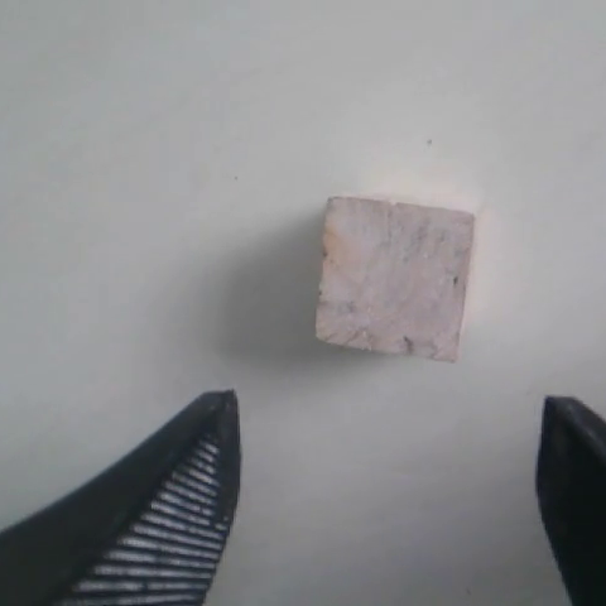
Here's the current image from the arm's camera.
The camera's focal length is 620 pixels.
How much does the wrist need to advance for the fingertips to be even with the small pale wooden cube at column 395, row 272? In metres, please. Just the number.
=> 0.044
